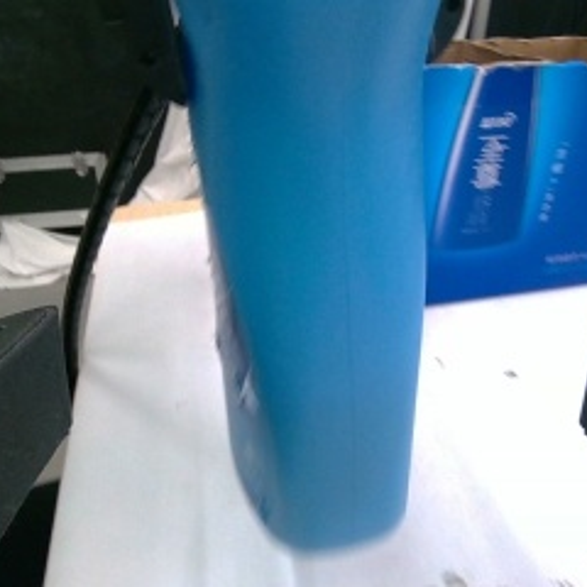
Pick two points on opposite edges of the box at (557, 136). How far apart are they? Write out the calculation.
Physical size ≈ 19.3 cm
Edges: (557, 37), (557, 284)
Size in pixels = 284 - 37 = 247 px
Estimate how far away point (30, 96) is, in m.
2.07
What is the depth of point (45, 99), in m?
2.08
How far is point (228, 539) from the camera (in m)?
0.23
